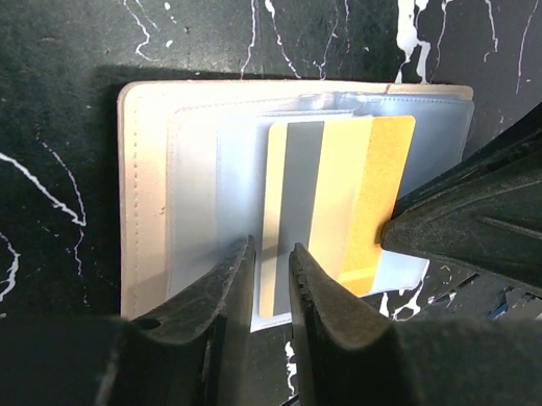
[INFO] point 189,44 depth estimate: 11 cm
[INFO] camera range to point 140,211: 12 cm
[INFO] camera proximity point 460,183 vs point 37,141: point 37,141
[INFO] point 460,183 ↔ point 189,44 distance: 11 cm
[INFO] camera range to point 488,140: 22 cm
